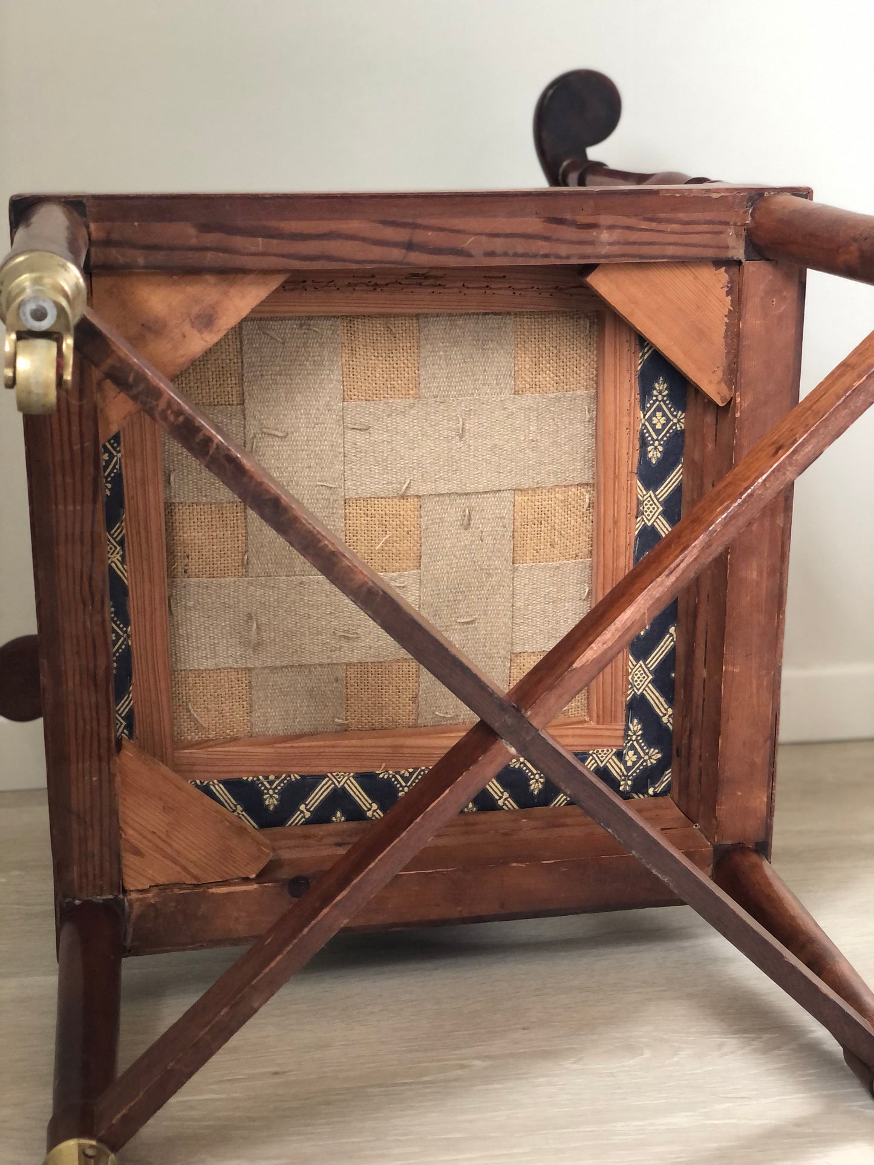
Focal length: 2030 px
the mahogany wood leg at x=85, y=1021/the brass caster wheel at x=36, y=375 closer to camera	the brass caster wheel
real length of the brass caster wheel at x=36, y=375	3cm
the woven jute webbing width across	27cm
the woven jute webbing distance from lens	107cm
